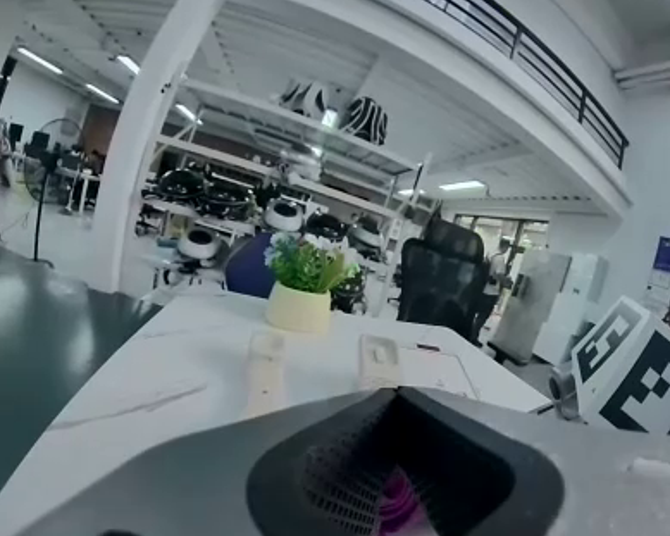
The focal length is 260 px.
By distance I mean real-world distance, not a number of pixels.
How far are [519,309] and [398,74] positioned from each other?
373.9cm

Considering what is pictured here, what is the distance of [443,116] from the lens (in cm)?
266.2

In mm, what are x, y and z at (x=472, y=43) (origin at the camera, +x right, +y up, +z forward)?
(999, 1803, 1459)

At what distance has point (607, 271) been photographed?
2.36 m

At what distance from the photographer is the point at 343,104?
319.8 cm

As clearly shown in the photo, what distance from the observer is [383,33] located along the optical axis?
1480 mm

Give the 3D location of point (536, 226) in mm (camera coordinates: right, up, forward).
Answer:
(3571, 736, 3728)

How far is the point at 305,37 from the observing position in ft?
6.92

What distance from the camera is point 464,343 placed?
0.62 meters

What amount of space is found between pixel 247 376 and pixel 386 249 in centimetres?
190.2

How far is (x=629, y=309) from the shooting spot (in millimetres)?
95

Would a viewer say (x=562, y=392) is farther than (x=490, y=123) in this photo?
No

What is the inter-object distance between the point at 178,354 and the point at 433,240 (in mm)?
1166

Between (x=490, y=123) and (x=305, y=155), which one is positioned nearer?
(x=305, y=155)

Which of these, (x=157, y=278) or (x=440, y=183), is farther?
(x=440, y=183)

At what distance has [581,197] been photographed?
2.79m

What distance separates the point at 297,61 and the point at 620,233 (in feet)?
15.88

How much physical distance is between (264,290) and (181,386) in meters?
0.92

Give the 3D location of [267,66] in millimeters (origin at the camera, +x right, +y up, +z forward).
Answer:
(-984, 2562, 2891)

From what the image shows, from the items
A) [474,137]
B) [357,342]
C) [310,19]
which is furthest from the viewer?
[474,137]

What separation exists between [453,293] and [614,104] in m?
4.39

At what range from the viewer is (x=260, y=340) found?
1.139ft

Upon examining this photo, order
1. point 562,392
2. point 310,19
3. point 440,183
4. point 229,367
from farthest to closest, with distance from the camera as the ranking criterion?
point 440,183, point 310,19, point 229,367, point 562,392
